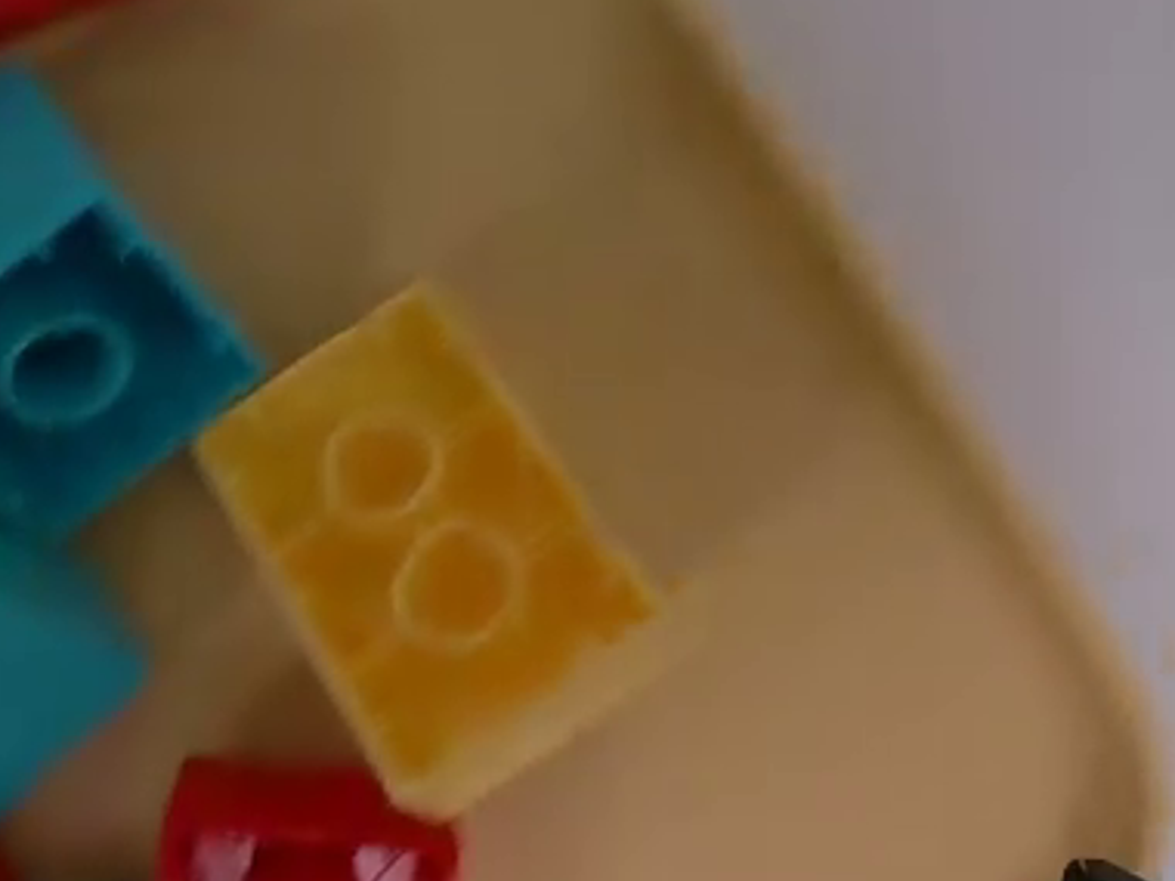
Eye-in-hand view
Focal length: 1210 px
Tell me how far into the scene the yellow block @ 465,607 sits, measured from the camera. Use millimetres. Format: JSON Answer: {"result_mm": 123}
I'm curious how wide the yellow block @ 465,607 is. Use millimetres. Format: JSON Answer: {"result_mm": 31}
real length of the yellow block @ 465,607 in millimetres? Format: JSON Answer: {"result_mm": 51}
